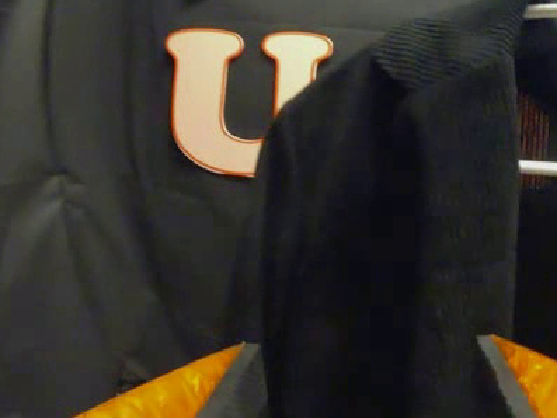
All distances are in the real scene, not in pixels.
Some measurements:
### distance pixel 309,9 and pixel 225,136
34.0 centimetres

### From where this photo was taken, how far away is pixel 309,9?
81.4 centimetres

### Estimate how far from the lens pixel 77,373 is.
92.0 centimetres

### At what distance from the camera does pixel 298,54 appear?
82.5 centimetres

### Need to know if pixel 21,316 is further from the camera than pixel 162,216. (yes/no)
no

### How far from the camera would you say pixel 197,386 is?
12.1 centimetres

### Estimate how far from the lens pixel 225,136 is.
90.2 centimetres

